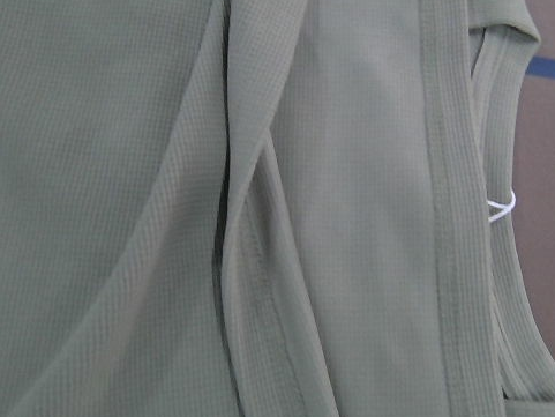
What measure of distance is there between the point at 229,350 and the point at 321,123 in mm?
98

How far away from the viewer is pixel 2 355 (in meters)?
0.200

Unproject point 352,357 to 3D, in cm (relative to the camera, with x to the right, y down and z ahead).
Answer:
(2.9, 5.8, 20.5)

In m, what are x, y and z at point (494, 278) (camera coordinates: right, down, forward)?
(0.090, 0.029, 0.216)

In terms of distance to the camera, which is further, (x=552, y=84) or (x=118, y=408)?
(x=552, y=84)

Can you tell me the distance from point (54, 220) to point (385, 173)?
13.2 cm

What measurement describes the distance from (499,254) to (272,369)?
0.343 feet

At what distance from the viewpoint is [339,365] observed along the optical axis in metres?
0.204

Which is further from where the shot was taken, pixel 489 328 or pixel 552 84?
pixel 552 84

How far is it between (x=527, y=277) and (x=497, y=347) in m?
0.032

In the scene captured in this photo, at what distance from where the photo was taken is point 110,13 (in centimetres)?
22.9

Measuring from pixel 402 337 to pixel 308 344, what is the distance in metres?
0.038

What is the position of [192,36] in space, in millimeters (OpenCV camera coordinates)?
(-36, -73, 229)

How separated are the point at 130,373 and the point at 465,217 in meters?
0.146

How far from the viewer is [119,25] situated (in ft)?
0.745

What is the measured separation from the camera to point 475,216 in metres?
0.219

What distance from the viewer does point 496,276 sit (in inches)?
8.52

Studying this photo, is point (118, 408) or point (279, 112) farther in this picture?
point (279, 112)

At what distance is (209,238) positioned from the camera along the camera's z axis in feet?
0.702

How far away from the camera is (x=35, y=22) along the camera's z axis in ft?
0.743

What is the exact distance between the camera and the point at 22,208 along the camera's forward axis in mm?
213
